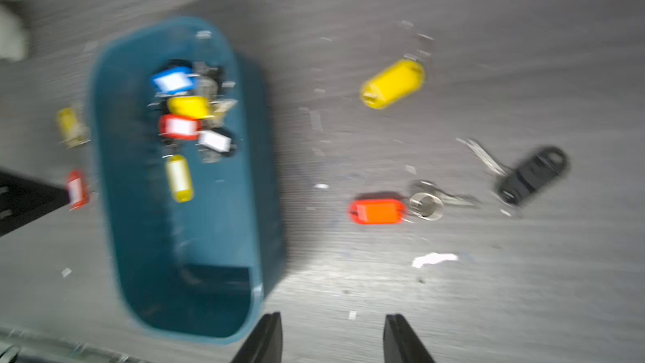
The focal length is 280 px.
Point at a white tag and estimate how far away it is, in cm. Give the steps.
Location: (218, 142)
Opposite edges: (199, 134), (230, 147)
Size in the image = √((230 − 199)² + (147 − 134)²) = 34 px
Real size ≈ 3.5 cm
Distance = focal length × real size ÷ size in the image = 280 × 3.5 ÷ 34 = 28.8 cm
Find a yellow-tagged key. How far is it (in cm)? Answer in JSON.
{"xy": [191, 106], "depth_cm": 27.4}
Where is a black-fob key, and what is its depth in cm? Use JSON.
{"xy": [544, 166], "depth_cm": 19.7}
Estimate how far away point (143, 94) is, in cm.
27.7
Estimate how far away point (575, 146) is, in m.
0.192
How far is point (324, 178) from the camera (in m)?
0.258
